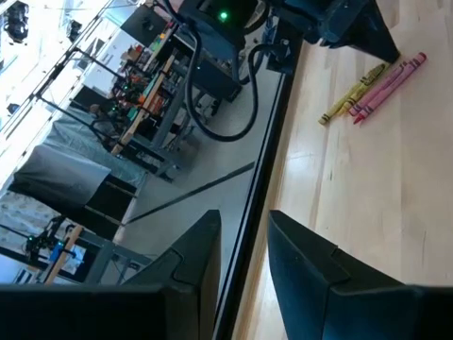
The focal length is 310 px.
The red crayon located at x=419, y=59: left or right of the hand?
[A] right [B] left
[A] right
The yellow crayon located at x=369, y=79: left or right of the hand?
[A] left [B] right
[B] right
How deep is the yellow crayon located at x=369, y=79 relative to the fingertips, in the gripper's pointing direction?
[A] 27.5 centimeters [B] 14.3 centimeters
[A] 27.5 centimeters
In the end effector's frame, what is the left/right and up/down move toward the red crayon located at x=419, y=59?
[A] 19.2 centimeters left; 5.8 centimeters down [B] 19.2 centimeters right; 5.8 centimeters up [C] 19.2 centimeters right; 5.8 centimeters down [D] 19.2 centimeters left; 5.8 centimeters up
[B] 19.2 centimeters right; 5.8 centimeters up
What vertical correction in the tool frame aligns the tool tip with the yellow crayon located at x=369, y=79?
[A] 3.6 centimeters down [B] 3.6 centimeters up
[B] 3.6 centimeters up
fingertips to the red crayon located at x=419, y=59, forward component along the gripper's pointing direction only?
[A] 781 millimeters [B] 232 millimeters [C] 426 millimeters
[B] 232 millimeters
